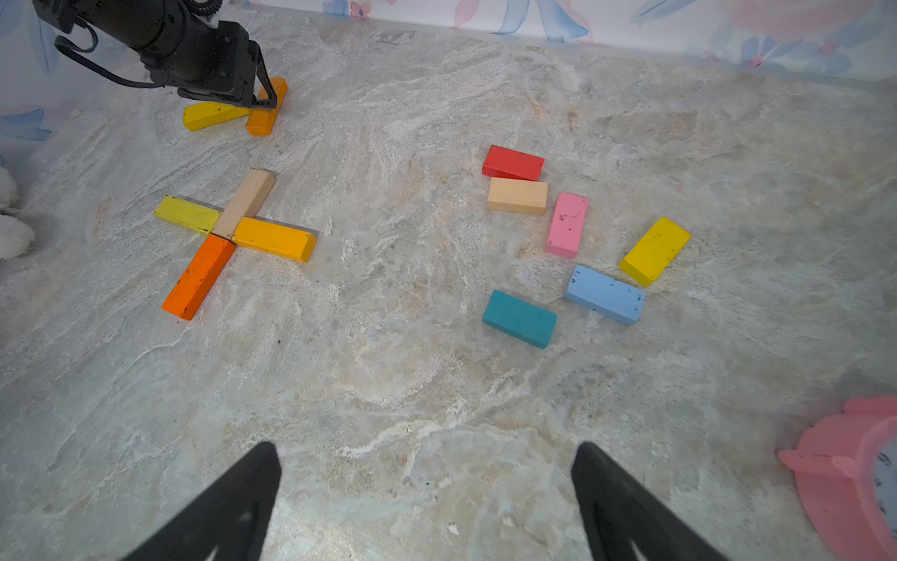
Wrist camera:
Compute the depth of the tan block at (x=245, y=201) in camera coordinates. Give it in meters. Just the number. 0.366
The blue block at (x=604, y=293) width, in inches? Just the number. 1.2
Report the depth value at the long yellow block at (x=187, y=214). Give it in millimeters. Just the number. 371
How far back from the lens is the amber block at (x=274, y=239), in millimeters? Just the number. 342
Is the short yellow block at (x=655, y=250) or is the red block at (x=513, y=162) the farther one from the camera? red block
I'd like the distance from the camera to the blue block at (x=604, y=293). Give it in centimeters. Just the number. 28.4
